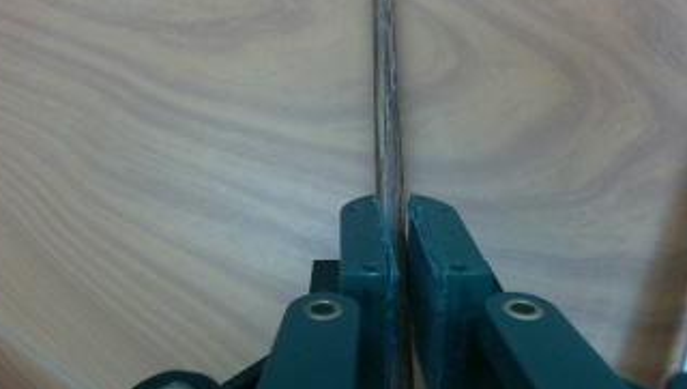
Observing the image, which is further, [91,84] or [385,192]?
[91,84]

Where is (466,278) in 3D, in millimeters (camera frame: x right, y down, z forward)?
(20, 14, 74)

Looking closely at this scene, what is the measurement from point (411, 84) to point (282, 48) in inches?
1.75

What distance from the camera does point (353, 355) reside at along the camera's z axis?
6.0 cm

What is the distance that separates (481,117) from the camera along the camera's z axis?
0.430ft

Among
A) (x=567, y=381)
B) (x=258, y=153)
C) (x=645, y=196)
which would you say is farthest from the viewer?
(x=258, y=153)

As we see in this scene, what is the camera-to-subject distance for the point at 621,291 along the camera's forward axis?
0.350ft

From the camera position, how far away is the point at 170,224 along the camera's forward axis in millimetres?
131

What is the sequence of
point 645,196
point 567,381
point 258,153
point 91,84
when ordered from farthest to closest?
point 91,84 → point 258,153 → point 645,196 → point 567,381

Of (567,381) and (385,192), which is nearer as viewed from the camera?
(567,381)

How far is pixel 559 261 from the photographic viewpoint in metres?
0.112

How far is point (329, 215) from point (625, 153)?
0.262 feet

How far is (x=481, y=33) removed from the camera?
143 mm

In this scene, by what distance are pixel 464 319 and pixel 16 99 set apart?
0.537ft

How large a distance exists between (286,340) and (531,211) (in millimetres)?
80

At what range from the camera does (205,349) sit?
116mm

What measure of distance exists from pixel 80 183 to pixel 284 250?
6.9cm

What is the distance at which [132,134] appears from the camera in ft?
0.480

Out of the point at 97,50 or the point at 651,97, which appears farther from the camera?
the point at 97,50

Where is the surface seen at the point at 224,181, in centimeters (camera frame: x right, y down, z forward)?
(-3.4, -0.4, 13.4)

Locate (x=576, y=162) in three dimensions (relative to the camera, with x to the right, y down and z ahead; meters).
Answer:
(0.061, -0.008, 0.121)

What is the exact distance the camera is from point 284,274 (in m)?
0.121

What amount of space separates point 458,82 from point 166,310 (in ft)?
0.338
